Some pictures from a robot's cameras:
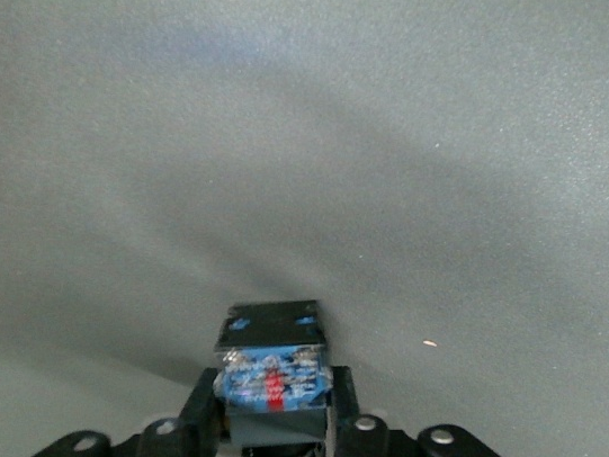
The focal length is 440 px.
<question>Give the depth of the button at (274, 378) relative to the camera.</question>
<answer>approximately 13.3 centimetres</answer>
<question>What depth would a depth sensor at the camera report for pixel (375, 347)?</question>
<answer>approximately 15.9 centimetres</answer>
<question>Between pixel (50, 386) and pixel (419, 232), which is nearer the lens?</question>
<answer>pixel (419, 232)</answer>
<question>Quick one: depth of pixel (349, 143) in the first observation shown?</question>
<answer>approximately 13.6 centimetres</answer>
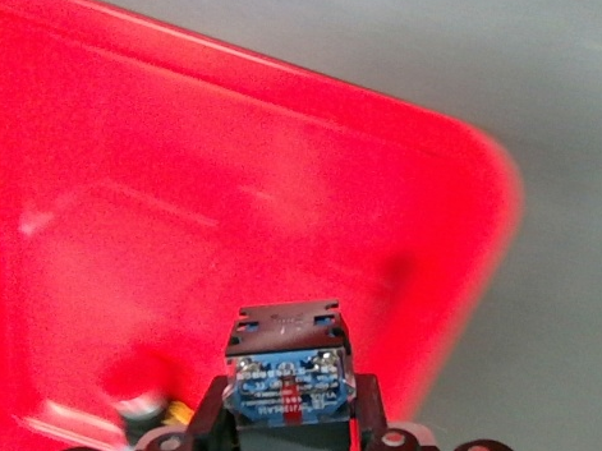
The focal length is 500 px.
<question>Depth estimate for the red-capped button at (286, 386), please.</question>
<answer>approximately 13.8 centimetres</answer>
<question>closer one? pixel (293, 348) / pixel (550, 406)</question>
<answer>pixel (293, 348)</answer>
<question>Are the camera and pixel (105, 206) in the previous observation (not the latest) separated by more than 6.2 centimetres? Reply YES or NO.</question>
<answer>YES</answer>
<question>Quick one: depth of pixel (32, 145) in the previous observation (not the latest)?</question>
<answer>approximately 14.0 centimetres</answer>
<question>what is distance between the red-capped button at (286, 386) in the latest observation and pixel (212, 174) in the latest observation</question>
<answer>approximately 12.6 centimetres</answer>
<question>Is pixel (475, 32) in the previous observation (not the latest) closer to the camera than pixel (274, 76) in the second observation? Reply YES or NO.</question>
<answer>YES</answer>
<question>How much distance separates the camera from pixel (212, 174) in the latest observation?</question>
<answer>approximately 23.7 centimetres</answer>
